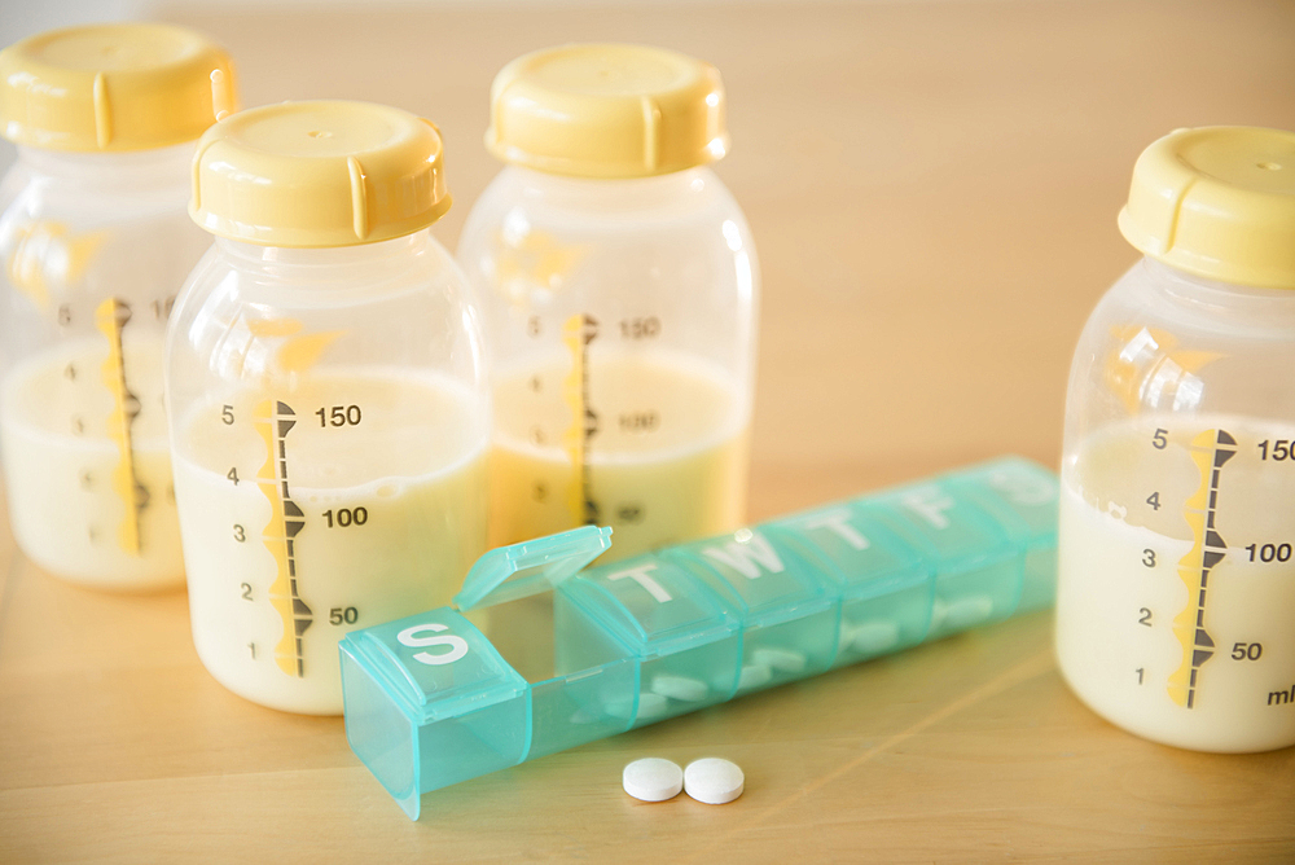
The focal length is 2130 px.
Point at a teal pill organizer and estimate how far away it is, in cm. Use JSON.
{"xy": [688, 623], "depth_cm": 42.5}
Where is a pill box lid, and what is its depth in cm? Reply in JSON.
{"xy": [433, 677], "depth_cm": 40.2}
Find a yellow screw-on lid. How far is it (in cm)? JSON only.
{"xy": [319, 174], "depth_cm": 38.8}
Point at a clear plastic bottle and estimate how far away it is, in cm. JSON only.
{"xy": [321, 393], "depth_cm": 41.5}
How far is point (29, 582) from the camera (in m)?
0.479
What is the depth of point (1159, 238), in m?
0.393
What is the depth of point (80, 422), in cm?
46.2
